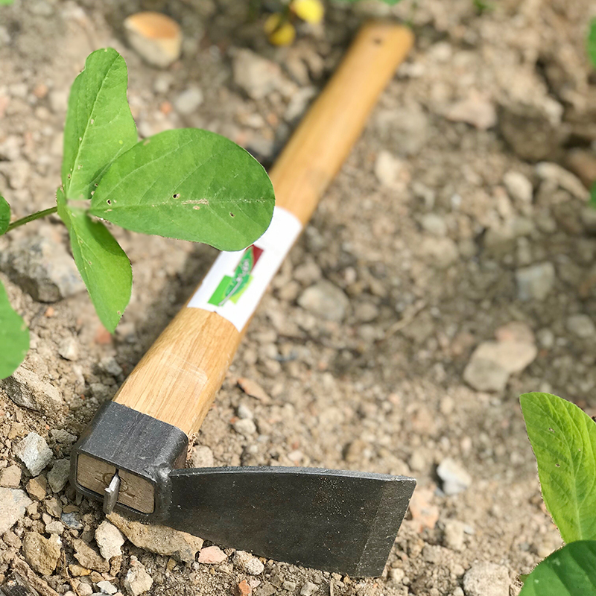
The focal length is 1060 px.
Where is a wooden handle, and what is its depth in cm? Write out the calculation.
Pixel: (299, 192)
Endpoints: (153, 416), (395, 25)
Apparent size = √((395 - 153)² + (416 - 25)²) = 460 px
Physical size ≈ 28.5 cm
Depth = focal length · physical size / apparent size = 1060 · 28.5 / 460 = 65.7 cm
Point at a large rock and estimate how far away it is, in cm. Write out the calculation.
Pixel: (159, 539)
Endpoints: (107, 518), (200, 550)
Apparent size = √((200 - 107)² + (550 - 518)²) = 98 px
Physical size ≈ 4.9 cm
Depth = focal length · physical size / apparent size = 1060 · 4.9 / 98 = 53.0 cm
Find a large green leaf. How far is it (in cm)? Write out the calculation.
Pixel: (188, 189)
Endpoints: (100, 182), (274, 198)
Apparent size = √((274 - 100)² + (198 - 182)²) = 175 px
Physical size ≈ 8.5 cm
Depth = focal length · physical size / apparent size = 1060 · 8.5 / 175 = 51.5 cm
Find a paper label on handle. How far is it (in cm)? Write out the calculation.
Pixel: (247, 273)
Endpoints: (211, 311), (296, 217)
Apparent size = √((296 - 211)² + (311 - 217)²) = 127 px
Physical size ≈ 7.2 cm
Depth = focal length · physical size / apparent size = 1060 · 7.2 / 127 = 60.1 cm
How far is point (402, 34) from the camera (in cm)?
75.7
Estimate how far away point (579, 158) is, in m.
0.753
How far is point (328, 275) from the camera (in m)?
0.689
